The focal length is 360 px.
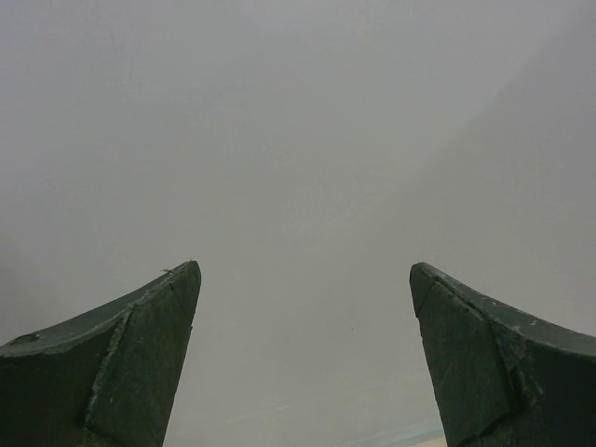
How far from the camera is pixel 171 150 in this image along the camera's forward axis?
335 mm

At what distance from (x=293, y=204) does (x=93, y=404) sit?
319mm

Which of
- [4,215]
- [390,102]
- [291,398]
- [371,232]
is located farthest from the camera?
[291,398]

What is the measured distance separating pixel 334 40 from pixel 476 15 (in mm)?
162

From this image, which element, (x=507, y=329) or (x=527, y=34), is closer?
(x=507, y=329)

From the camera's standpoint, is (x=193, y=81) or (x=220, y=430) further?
(x=220, y=430)

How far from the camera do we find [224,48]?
1.050 feet

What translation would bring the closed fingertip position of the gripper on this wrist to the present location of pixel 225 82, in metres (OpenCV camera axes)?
(-0.071, -0.148, 0.180)

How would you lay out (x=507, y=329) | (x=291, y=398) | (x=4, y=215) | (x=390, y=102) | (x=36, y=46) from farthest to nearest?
(x=291, y=398) > (x=390, y=102) > (x=4, y=215) > (x=36, y=46) > (x=507, y=329)

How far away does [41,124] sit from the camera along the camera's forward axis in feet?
0.98

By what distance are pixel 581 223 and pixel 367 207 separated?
0.35m

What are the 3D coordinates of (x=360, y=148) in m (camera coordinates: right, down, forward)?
(0.062, -0.081, 0.390)

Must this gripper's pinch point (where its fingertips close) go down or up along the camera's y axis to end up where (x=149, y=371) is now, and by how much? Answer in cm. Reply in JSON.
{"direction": "down", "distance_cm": 2.3}

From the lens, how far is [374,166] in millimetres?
401

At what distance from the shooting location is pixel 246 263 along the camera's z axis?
0.40m

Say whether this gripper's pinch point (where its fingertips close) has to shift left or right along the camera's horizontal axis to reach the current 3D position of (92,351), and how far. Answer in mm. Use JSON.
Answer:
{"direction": "left", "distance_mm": 45}

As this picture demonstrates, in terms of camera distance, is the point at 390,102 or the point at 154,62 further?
the point at 390,102

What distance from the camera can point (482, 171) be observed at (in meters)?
0.45

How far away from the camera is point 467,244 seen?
1.559ft

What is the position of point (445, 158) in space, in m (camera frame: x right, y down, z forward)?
(0.167, -0.076, 0.424)

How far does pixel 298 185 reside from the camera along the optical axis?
38.3 centimetres

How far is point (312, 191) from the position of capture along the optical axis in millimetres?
390

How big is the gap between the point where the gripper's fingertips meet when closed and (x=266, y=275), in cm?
26.3

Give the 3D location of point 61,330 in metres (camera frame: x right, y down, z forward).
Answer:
(-0.055, 0.024, 0.082)

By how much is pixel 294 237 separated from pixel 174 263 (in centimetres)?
12.8

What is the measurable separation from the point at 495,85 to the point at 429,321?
38.7 centimetres

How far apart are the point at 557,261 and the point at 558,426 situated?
22.61 inches
